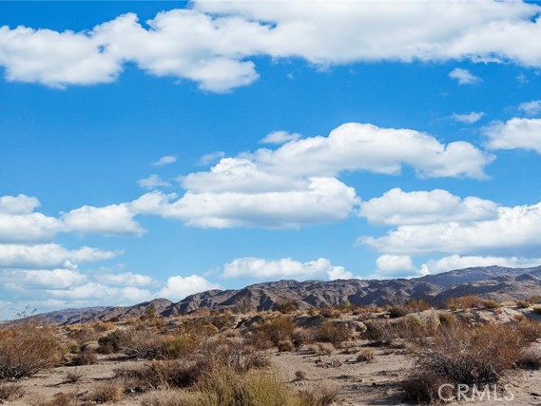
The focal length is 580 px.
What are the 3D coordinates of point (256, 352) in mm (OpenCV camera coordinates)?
(-535, 5625, 21776)

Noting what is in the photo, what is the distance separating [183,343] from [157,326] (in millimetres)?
22477

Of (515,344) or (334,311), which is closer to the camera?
(515,344)

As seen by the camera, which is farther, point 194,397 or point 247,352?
point 247,352

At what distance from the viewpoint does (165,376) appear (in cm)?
1879

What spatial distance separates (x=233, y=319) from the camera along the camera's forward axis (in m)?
49.6

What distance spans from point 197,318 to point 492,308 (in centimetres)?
2466

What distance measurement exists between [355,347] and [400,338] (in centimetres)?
246

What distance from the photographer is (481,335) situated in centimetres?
1812

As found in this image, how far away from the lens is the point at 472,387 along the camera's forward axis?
640 inches

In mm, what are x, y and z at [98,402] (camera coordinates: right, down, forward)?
(-4973, 5778, 16806)

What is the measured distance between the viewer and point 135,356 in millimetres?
29056

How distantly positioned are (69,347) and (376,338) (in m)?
17.3

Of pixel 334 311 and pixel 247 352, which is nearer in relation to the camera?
pixel 247 352

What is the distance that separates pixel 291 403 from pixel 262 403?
1.89 ft

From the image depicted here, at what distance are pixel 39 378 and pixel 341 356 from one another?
13.2 metres

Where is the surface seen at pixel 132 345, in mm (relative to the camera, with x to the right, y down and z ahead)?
(-6791, 7038, 28620)

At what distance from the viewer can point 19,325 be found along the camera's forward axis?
2516 centimetres

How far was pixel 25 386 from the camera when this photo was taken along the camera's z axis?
66.1 feet

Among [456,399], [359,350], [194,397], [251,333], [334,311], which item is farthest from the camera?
[334,311]

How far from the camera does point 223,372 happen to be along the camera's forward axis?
41.6 ft

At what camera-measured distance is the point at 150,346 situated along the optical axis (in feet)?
89.9

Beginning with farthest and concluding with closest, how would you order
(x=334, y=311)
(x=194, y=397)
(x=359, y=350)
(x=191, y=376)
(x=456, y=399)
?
1. (x=334, y=311)
2. (x=359, y=350)
3. (x=191, y=376)
4. (x=456, y=399)
5. (x=194, y=397)
